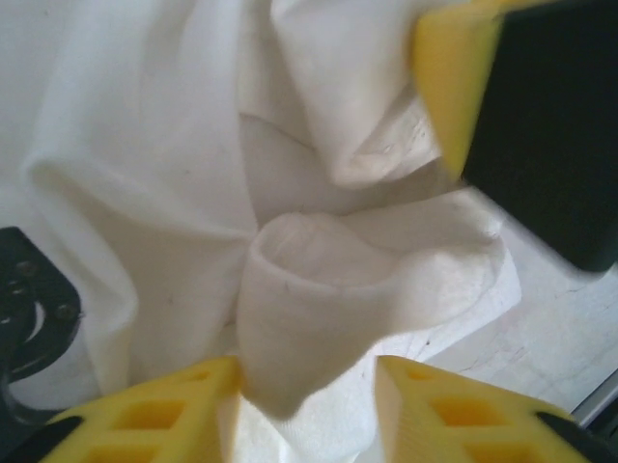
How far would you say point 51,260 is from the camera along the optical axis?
117 mm

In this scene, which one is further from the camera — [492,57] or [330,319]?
[330,319]

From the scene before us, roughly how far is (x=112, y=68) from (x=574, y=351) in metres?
0.38

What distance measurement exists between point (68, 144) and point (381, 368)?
0.11m

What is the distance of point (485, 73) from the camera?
0.07 meters

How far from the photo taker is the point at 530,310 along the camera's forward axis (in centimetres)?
26.7

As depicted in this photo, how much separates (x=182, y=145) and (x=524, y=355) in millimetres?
275

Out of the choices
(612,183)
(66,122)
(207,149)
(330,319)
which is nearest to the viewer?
(612,183)

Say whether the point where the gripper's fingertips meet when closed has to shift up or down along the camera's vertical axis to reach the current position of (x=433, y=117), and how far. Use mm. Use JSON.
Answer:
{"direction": "up", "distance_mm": 62}

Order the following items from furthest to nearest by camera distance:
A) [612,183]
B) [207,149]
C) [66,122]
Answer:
1. [207,149]
2. [66,122]
3. [612,183]

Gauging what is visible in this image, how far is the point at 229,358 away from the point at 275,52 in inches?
4.37

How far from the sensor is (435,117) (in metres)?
0.09

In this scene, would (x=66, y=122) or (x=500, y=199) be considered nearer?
(x=500, y=199)

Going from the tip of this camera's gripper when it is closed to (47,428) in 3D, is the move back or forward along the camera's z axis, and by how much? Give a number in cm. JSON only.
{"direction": "back", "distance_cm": 3.2}

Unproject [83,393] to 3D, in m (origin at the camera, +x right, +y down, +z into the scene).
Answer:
(-0.075, 0.055, 0.128)

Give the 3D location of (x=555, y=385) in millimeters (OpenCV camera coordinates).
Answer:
(204, 124, 304)

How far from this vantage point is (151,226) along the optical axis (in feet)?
0.42

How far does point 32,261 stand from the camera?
115mm

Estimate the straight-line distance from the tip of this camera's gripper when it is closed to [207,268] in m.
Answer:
0.06

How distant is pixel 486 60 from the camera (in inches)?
2.65

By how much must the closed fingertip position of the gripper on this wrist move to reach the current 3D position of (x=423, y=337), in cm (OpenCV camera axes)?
(6.2, 2.0, 10.6)

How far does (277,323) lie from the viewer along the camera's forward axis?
9.1 cm

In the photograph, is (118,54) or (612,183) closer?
(612,183)

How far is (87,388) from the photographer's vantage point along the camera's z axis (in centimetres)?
12.8

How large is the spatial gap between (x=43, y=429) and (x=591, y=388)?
0.42 m

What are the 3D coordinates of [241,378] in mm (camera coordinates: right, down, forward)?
(-15, 36, 93)

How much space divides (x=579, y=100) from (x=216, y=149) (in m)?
0.11
